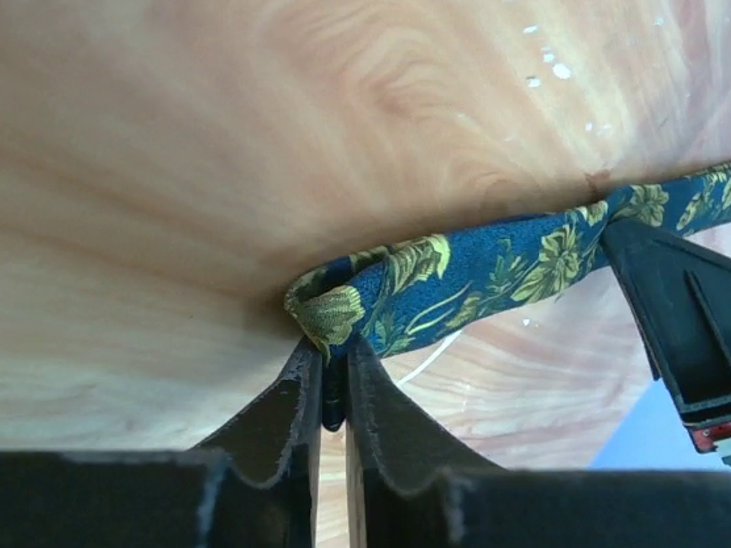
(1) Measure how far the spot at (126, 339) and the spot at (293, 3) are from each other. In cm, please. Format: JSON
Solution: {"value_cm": 7.1}
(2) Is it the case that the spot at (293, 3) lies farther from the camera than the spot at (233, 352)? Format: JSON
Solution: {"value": false}
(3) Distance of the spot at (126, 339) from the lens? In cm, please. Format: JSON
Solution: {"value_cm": 11.2}
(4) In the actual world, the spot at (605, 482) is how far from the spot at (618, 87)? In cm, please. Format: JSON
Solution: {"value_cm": 19.8}
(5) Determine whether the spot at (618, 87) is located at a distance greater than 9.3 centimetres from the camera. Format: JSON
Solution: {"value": true}
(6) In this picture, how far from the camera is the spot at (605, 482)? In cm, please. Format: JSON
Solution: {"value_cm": 3.4}
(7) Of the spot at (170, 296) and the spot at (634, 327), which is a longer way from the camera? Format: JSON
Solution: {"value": "spot at (634, 327)"}
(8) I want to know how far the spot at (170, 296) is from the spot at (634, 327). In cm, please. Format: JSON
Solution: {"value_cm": 40.5}
